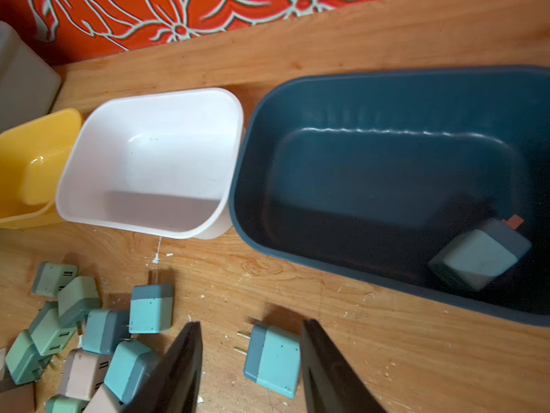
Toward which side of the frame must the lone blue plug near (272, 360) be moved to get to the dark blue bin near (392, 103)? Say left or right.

Right

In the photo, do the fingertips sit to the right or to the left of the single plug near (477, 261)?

Left

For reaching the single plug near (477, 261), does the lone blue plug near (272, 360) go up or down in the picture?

Up

